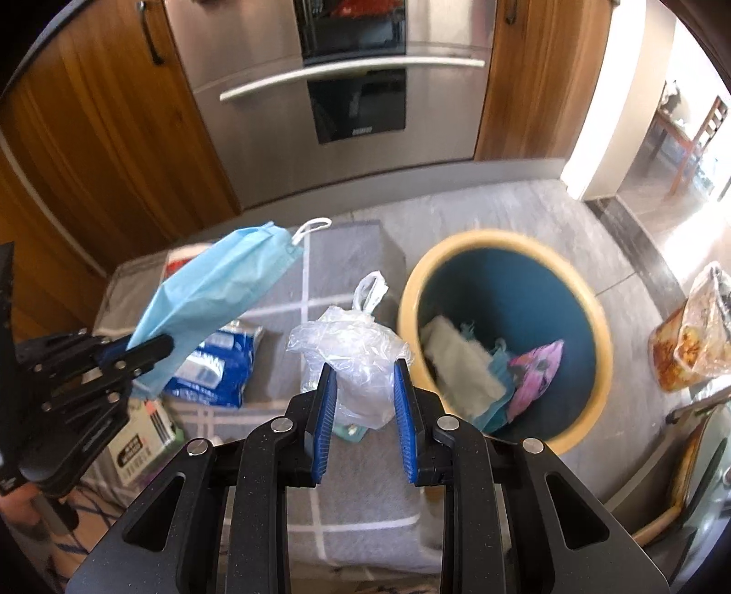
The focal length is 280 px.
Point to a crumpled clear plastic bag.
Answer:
(355, 352)

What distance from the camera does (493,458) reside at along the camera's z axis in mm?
65

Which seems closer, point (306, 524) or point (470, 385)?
point (306, 524)

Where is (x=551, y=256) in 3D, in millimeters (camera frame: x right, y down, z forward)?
(232, -52, 297)

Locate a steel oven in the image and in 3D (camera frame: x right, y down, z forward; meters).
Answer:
(329,91), at (-0.065, -0.379, 0.417)

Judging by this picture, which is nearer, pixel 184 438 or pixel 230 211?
pixel 184 438

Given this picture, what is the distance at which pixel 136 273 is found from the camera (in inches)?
14.58

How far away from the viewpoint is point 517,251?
1.018ft

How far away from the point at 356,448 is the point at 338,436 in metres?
0.020

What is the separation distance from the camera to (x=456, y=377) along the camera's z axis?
1.187 ft

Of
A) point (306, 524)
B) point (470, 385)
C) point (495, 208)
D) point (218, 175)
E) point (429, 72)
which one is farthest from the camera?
point (495, 208)

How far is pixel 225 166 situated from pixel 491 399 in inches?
24.73

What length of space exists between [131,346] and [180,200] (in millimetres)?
499

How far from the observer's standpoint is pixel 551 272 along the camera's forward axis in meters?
0.301

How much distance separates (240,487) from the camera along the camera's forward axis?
0.049 m

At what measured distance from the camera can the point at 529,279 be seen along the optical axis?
0.329 meters

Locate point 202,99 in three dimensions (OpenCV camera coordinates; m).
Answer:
(-0.286, -0.348, 0.342)

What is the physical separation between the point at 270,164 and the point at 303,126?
0.346 feet

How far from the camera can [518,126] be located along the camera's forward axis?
56.7cm

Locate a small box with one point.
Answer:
(141,439)
